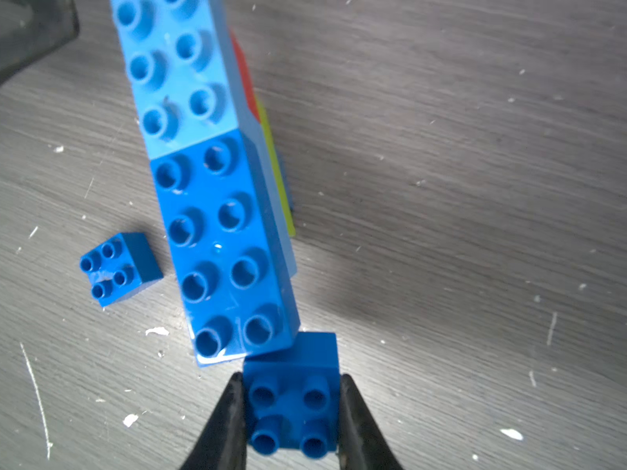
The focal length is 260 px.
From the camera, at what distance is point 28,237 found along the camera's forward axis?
177 millimetres

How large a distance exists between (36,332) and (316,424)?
0.217 metres

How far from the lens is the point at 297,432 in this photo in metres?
0.083

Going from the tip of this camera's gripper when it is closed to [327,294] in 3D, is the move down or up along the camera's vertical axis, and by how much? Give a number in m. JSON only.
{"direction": "up", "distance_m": 0.019}

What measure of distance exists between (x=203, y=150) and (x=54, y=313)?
189 millimetres

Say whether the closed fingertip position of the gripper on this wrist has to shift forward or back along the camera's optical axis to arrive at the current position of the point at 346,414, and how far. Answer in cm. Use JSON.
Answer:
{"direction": "back", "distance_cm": 1.8}

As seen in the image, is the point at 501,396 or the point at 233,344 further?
the point at 501,396

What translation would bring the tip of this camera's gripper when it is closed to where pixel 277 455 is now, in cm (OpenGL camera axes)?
(-1.9, -7.3, -6.2)

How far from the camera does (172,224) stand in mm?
81

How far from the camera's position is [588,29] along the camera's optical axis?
13.7cm

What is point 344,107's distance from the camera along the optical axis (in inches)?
5.95

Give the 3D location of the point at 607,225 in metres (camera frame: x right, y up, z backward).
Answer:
(0.147, 0.004, -0.136)

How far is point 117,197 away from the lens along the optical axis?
0.554ft

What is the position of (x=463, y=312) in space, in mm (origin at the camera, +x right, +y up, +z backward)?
(81, -39, -145)

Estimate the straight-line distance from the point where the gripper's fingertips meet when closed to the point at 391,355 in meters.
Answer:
0.072

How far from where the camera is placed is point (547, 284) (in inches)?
5.51

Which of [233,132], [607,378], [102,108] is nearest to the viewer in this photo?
[233,132]

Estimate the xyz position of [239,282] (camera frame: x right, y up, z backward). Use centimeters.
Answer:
(-2.2, -1.3, -7.9)

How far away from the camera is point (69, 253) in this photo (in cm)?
17.4

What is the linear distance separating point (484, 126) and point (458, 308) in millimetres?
92

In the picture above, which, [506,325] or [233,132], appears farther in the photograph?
[506,325]

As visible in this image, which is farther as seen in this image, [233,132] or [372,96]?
[372,96]

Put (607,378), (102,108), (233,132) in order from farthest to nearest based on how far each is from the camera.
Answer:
1. (102,108)
2. (607,378)
3. (233,132)

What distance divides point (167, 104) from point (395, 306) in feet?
0.448

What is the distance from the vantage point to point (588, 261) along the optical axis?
13.8 cm

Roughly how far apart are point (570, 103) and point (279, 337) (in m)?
0.178

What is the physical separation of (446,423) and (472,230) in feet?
0.326
